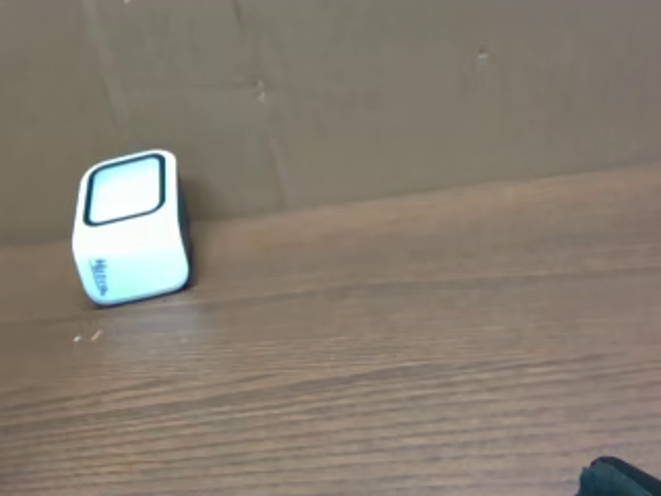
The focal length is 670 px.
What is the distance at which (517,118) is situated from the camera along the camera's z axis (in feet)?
1.921

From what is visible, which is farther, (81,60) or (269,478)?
(81,60)

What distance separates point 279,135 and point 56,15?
23.4 cm

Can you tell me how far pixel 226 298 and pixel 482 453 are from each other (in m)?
0.245

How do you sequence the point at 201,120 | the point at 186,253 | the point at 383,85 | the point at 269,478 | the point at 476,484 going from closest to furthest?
the point at 476,484 → the point at 269,478 → the point at 186,253 → the point at 383,85 → the point at 201,120

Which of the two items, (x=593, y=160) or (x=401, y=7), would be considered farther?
(x=593, y=160)

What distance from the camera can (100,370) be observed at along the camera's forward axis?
18.03 inches

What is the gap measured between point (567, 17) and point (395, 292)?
261 millimetres

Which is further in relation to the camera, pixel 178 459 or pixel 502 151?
pixel 502 151

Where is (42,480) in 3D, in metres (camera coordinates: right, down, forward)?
(-0.165, 0.134, 0.369)

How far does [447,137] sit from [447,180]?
0.041 m

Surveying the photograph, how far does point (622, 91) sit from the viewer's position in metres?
0.565

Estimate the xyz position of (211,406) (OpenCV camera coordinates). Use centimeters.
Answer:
(-7.3, 9.6, 40.4)

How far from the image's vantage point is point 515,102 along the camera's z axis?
57.9 centimetres

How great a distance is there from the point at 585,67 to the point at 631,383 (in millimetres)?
296

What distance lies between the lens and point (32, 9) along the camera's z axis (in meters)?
0.593

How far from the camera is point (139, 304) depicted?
53.4 cm

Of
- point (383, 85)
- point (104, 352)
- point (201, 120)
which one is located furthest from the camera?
point (201, 120)

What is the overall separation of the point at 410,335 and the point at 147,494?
0.606 feet

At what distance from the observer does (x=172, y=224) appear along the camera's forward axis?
52.2 cm

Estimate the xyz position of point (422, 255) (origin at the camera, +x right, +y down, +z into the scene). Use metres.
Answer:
(0.068, 0.005, 0.518)

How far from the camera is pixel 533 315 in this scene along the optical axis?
42.6 cm

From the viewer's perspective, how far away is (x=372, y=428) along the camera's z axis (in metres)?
0.363
